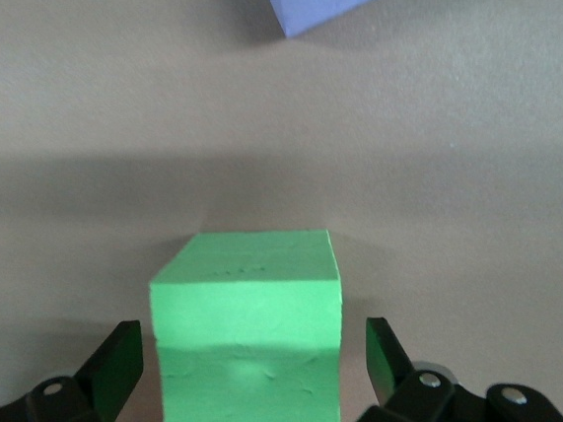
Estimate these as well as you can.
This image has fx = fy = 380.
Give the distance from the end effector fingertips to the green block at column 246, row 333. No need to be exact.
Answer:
46 mm
